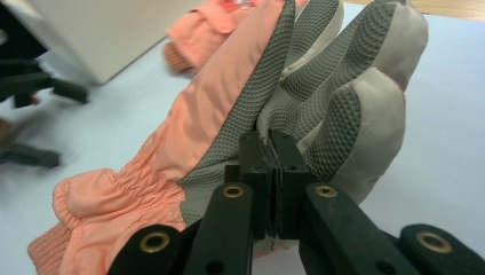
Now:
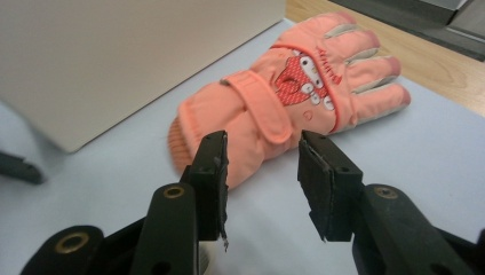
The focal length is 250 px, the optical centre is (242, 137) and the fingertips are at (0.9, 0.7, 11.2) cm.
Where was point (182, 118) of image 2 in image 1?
[169, 33]
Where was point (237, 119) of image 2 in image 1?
[200, 26]
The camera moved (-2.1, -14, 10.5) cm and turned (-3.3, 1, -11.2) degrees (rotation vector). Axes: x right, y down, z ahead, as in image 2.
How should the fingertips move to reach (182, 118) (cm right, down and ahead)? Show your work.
Same point in image 1: (169, 33)
Lens distortion: small
Corrected for the turn = (169, 33) rotated by (3.3, -1, 11.2) degrees = (186, 2)
Disparity in y = 2 − 118 = -116 px
Pixels from centre = 2 − 137 = -135 px
Depth = (focal length × move down − pixels from centre × move ahead) / disparity = (250 × (-14) − (-135) × 10.5) / (-116) = (-3500 − (-1417.5)) / (-116) = -2082.5 / (-116) = 18.0 cm
Right of the camera = (x − centre x) × depth / focal length = (182 − 242) × 18.0 / 250 = -4.3 cm
Down from the camera = (y − centre y) × depth / focal length = (118 − 137) × 18.0 / 250 = -1.4 cm
Offset = (right, down, depth) − fingertips = (-4.3, -1.4, 18.0) − (0.9, 0.7, 11.2) = (-5.2, -2.1, 6.8) cm
Would the fingertips close on that exact spot? no
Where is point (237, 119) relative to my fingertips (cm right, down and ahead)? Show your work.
Same point in image 1: (200, 26)
Lens distortion: small
Corrected for the turn = (200, 26) rotated by (3.3, -1, 11.2) degrees = (219, 1)
Disparity in y = 1 − 119 = -118 px
Pixels from centre = 1 − 137 = -136 px
Depth = (focal length × move down − pixels from centre × move ahead) / disparity = (250 × (-14) − (-136) × 10.5) / (-118) = (-3500 − (-1428)) / (-118) = -2072 / (-118) = 17.6 cm
Right of the camera = (x − centre x) × depth / focal length = (237 − 242) × 17.6 / 250 = -0.4 cm
Down from the camera = (y − centre y) × depth / focal length = (119 − 137) × 17.6 / 250 = -1.3 cm
Offset = (right, down, depth) − fingertips = (-0.4, -1.3, 17.6) − (0.9, 0.7, 11.2) = (-1.3, -2.0, 6.4) cm
Would the fingertips close on that exact spot? no
